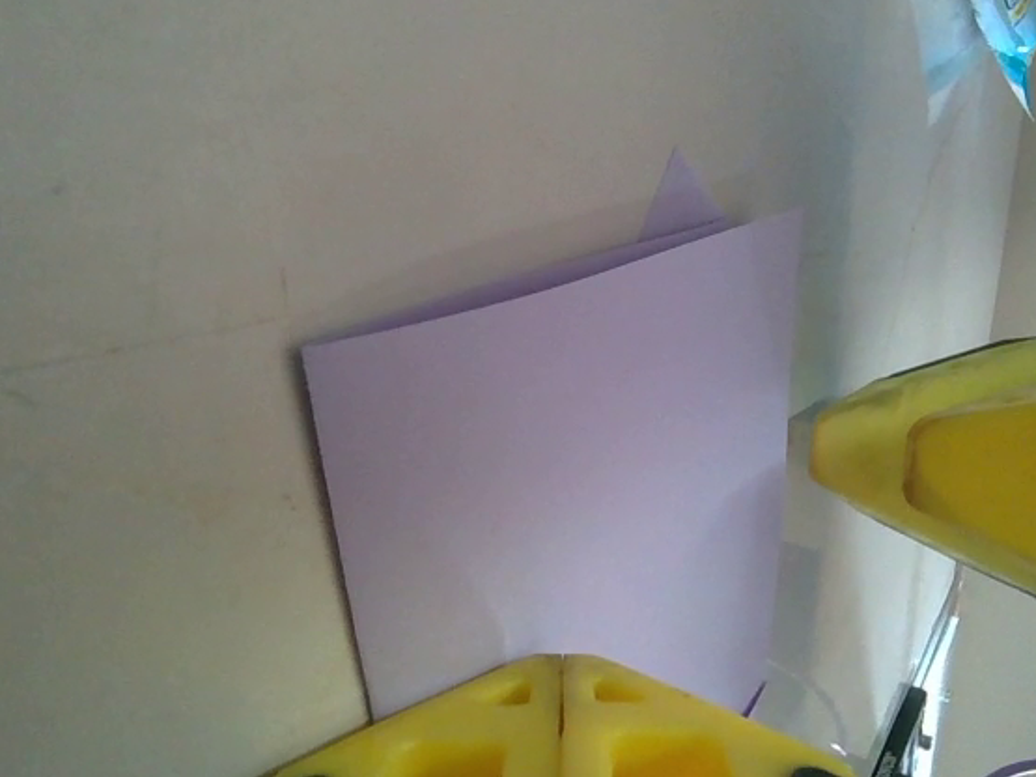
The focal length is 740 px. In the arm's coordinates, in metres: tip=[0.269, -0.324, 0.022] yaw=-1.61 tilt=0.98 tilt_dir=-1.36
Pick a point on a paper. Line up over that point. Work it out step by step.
Paper: pixel (555, 460)
Going straight down, the gripper lands at: (517, 676)
Gap right in the picture ≈ 0.008 m
Gap up in the picture ≈ 0.028 m
Picture right, in the arm's axes = (cos(yaw), sin(yaw)) = (cos(-1.61), sin(-1.61)) = (-0.039, -0.999)
Picture up, in the arm's axes = (-sin(yaw), cos(yaw)) = (0.999, -0.039)
Move = gap right * picture right + gap up * picture up = 0.008 * (-0.039, -0.999) + 0.028 * (0.999, -0.039) = (0.028, -0.009) m
Target = tip + move = (0.269, -0.324) + (0.028, -0.009) = (0.297, -0.333) m
Length of the move = sqrt(0.028^2 + (-0.009)^2) = 0.029 m
Lined up to begin with (within 0.02 m)? 0.029 >= 0.02, so no
